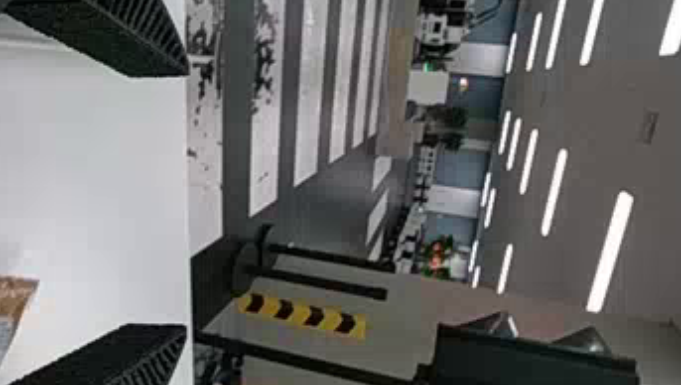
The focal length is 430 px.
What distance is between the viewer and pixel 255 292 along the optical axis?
264.5 centimetres

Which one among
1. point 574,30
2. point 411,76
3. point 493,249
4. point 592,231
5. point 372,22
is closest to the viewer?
point 592,231

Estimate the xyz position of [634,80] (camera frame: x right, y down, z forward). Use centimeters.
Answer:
(277.6, -106.1, 399.5)

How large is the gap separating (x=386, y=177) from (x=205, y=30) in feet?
21.860

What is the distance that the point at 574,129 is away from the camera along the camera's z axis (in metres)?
5.650

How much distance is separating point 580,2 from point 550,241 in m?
3.657

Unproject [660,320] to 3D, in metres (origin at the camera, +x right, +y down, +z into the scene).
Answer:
(2.178, 0.875, 2.845)

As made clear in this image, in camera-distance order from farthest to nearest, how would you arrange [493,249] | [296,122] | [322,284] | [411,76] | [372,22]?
[493,249], [411,76], [372,22], [296,122], [322,284]

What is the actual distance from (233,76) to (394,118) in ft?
16.402

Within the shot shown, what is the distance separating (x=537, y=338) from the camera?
245.1 centimetres

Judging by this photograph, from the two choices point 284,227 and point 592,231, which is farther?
point 592,231

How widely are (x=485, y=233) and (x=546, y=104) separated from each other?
5575mm

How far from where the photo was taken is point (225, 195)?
7.524 ft

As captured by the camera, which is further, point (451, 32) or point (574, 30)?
point (451, 32)

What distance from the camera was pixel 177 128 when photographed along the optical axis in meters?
0.577

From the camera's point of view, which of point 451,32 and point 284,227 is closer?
point 284,227

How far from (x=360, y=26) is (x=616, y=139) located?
2822 millimetres

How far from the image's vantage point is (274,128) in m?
2.791

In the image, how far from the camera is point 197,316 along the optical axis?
2209mm

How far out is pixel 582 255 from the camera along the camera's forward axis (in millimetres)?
4547

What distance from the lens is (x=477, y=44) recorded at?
13.860m

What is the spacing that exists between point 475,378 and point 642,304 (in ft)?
7.616

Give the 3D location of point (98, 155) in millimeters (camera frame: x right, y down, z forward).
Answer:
(-253, -38, 454)
